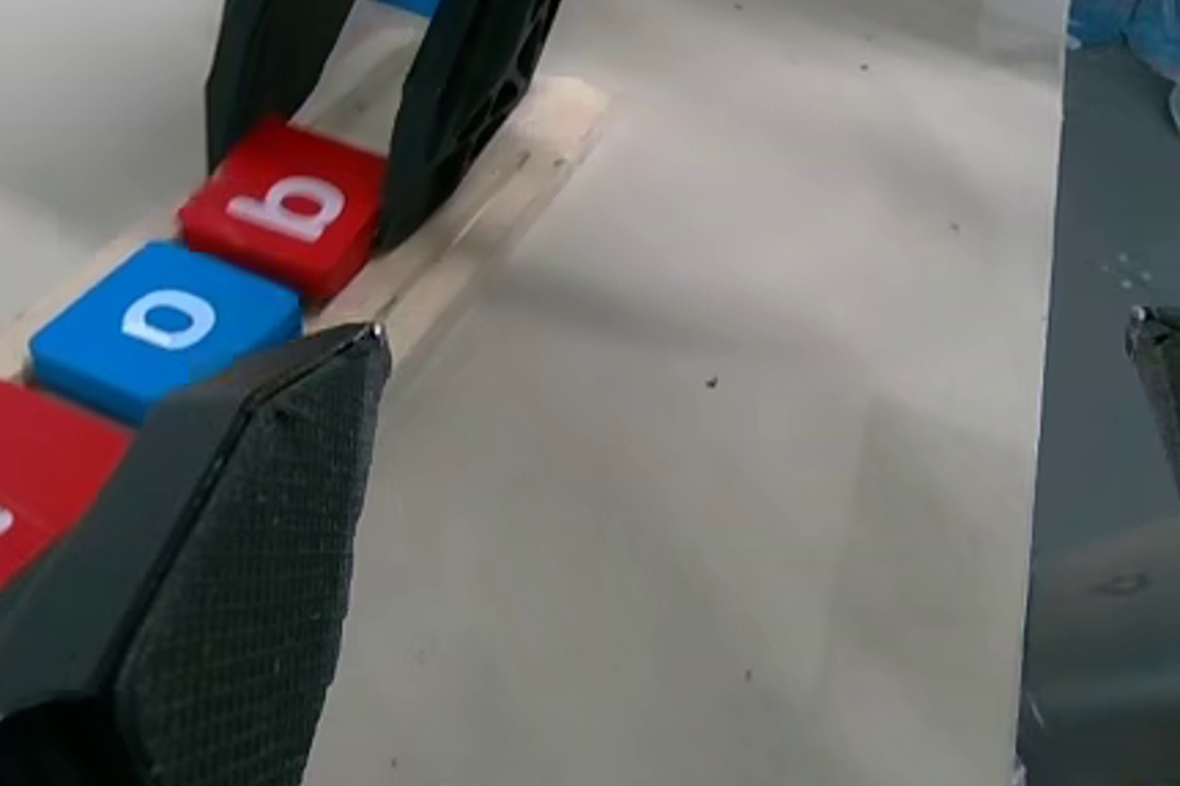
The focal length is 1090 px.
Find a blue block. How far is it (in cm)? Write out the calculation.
Position in the image: (173, 310)
Edge pixels: (47, 385), (252, 274)
Apparent span = sqrt((252 - 47)^2 + (385 - 274)^2) = 233 px
Real span: about 3.5 cm
Distance from the camera = focal length * real span / apparent span = 1090 * 3.5 / 233 = 16.4 cm
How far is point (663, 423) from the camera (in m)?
0.192
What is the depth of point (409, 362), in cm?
19.2
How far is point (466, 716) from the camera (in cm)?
14.8
